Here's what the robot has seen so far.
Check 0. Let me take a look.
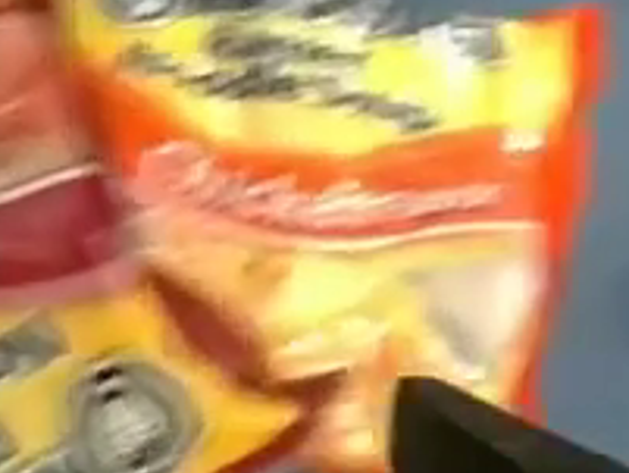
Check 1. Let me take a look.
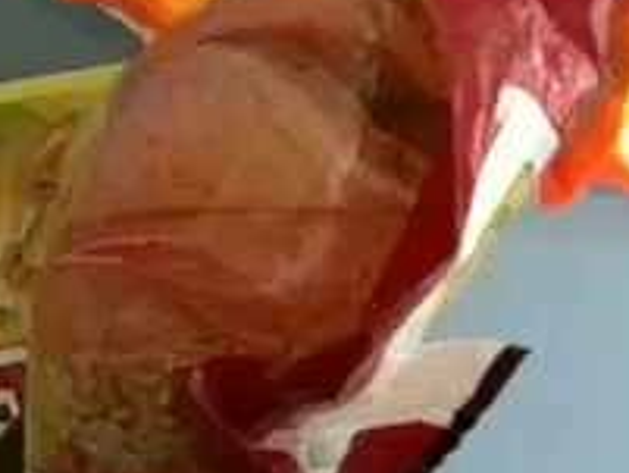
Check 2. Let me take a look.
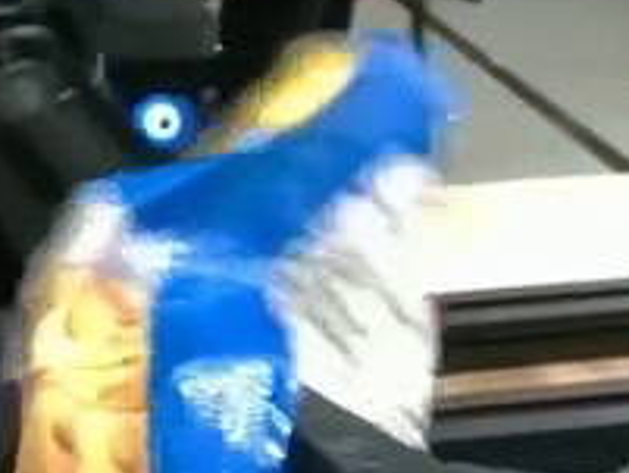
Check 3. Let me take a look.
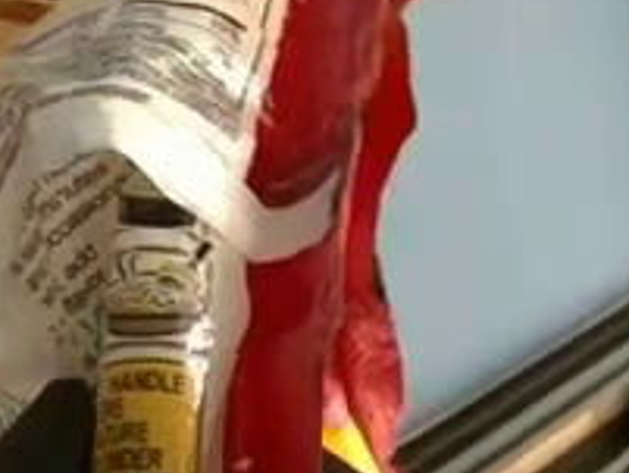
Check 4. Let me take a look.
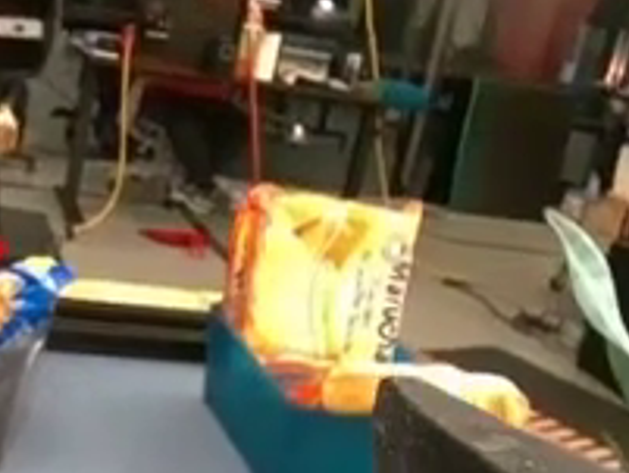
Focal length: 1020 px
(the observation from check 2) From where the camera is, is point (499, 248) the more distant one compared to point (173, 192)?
yes
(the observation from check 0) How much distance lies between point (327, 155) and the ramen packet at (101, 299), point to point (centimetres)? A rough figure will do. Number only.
7
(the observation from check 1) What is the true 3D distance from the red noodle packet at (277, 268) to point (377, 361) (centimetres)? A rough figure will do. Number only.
1
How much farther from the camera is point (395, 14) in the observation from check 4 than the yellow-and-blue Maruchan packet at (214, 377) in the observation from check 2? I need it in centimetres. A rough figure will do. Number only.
508
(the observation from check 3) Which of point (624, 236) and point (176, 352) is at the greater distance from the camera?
point (624, 236)
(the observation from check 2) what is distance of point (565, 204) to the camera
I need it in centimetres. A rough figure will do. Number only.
45
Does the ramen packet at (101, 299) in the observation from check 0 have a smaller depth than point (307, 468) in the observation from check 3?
no
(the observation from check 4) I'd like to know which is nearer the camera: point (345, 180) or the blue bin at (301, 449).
blue bin at (301, 449)
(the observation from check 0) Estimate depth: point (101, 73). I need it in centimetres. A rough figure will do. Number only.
19
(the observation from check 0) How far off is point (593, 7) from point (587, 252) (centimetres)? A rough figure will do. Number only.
7
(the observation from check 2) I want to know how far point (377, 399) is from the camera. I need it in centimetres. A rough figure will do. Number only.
11
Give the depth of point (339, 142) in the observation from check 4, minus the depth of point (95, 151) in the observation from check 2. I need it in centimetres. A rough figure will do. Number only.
452
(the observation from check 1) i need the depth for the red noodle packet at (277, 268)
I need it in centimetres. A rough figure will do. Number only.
7
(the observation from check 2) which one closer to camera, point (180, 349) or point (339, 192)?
point (180, 349)
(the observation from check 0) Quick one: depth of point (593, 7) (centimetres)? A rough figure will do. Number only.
28
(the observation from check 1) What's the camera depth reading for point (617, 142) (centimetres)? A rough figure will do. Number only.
24
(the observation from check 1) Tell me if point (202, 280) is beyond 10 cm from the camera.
no
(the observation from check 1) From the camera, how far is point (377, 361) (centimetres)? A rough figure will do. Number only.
7
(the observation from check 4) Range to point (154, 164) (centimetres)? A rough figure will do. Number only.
448
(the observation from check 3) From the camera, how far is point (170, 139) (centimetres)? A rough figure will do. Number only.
10
